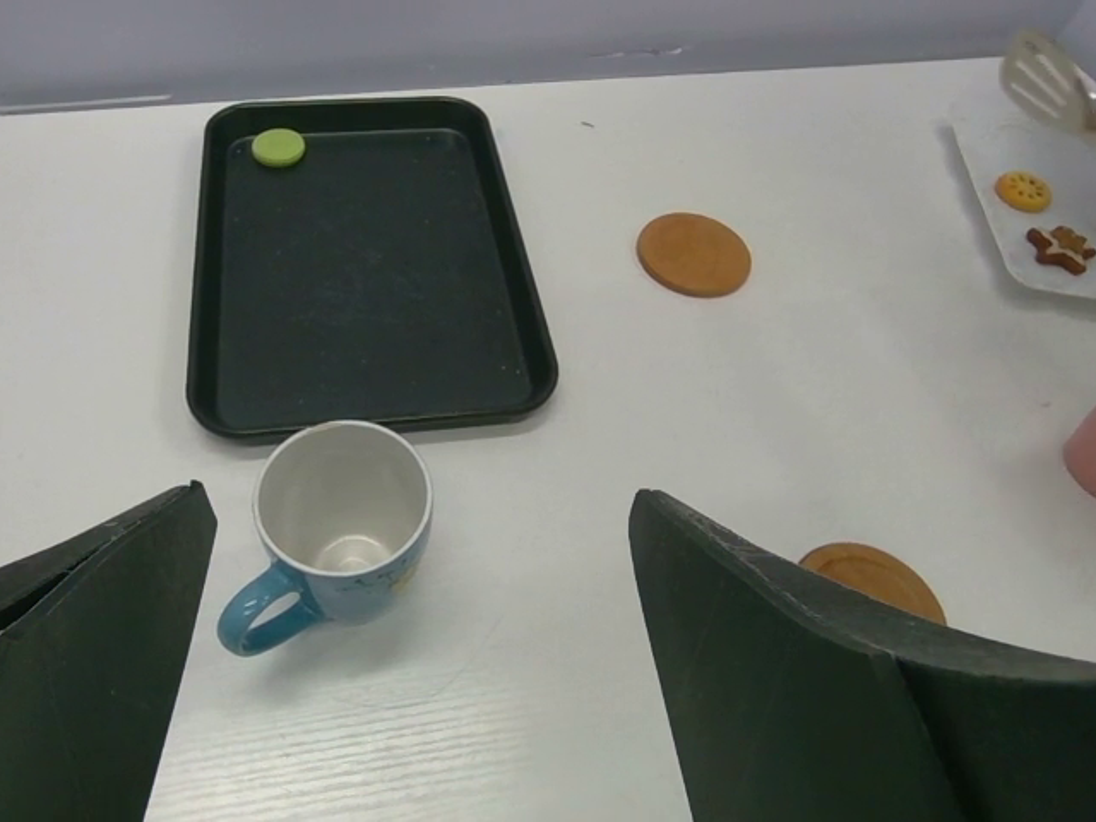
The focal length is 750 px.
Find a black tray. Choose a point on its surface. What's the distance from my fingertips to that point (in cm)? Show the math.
Where the fingertips would meet: at (423, 502), depth ≈ 14.9 cm
Black tray: at (369, 312), depth ≈ 54.1 cm
Forward = object depth - fingertip depth = 54.1 - 14.9 = 39.2 cm
Right of the fingertips ≈ -5.2 cm
Down from the fingertips ≈ -9.4 cm
Total distance = √(forward² + right² + down²) = √(39.2² + (-5.2)² + (-9.4)²) = 40.6 cm
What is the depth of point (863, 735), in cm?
6.8
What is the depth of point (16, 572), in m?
0.096
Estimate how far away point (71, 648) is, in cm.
9.3
